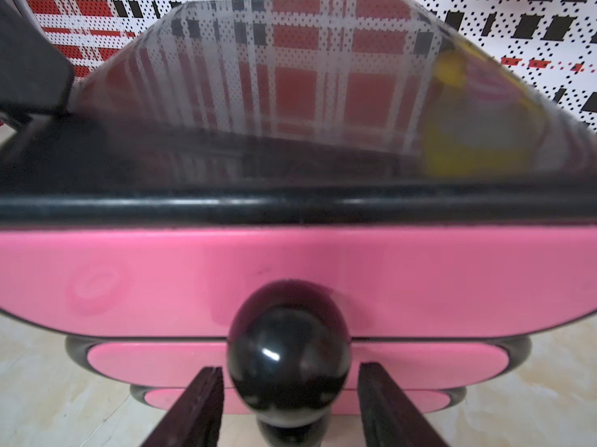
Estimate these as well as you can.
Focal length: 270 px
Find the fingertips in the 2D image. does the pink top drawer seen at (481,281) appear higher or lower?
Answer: higher
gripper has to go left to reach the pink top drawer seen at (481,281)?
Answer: no
